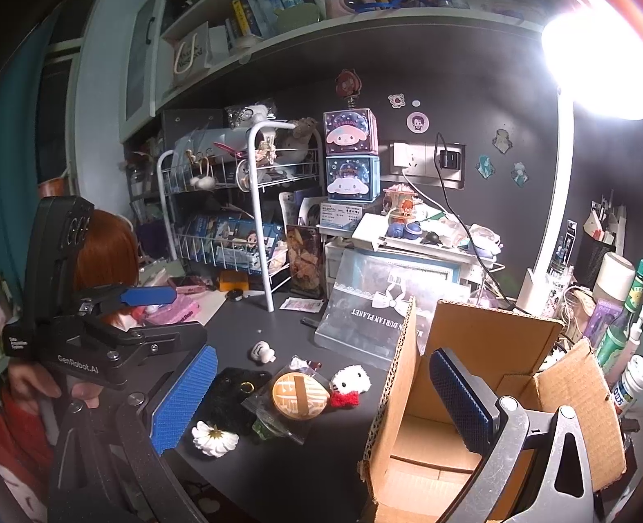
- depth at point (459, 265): 37.1cm
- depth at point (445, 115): 42.8cm
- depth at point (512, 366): 18.0cm
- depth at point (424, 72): 40.3cm
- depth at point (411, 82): 42.9cm
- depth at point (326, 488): 18.7cm
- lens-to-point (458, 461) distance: 18.4cm
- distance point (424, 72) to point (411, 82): 4.2cm
